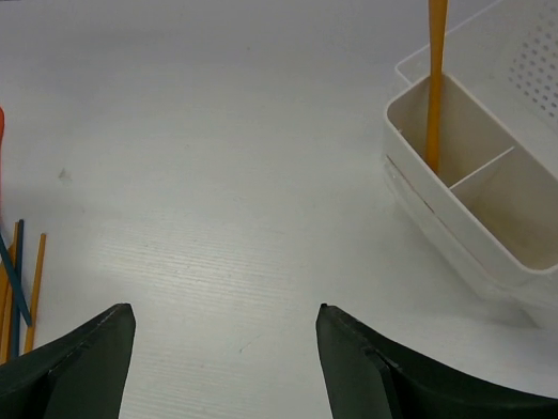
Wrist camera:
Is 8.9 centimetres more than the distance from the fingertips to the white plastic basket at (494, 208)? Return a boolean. False
